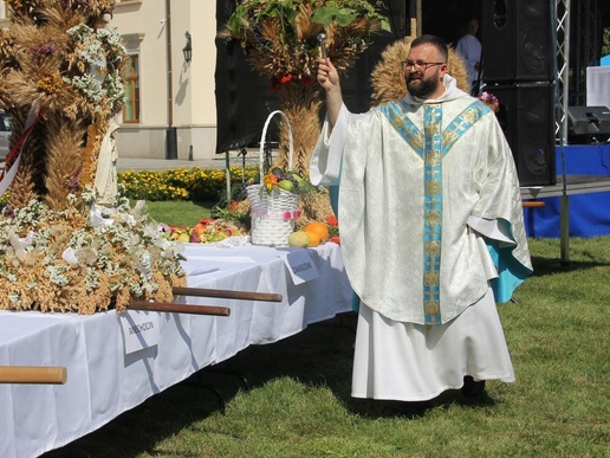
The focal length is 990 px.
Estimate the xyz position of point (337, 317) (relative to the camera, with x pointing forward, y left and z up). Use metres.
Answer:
(7.10, -0.23, -0.63)

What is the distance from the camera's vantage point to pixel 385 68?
672 cm

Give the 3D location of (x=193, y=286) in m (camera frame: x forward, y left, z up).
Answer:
(4.38, 0.50, -0.26)

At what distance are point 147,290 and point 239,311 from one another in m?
1.03

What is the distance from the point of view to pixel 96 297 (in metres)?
3.67

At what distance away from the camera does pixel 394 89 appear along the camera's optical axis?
6.73 meters

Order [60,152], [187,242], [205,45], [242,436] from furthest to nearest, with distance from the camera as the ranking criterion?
[205,45] → [187,242] → [242,436] → [60,152]

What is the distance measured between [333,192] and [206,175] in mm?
9760

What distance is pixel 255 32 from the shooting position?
617cm

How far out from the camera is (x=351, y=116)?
4944 millimetres

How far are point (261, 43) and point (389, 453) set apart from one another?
2.86m

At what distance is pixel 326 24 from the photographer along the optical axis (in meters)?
5.97

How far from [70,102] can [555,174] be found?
537cm

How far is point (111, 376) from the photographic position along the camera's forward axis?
3.74m

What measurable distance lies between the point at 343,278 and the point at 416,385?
115cm

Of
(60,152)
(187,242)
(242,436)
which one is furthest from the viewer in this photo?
(187,242)

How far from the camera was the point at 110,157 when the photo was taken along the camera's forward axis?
13.4ft

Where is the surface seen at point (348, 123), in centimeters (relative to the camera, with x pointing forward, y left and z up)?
(492, -21, 52)

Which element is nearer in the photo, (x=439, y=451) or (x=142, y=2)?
(x=439, y=451)

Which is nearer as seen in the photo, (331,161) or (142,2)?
(331,161)

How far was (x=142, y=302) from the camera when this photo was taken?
3809 mm

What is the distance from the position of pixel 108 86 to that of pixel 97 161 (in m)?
0.31
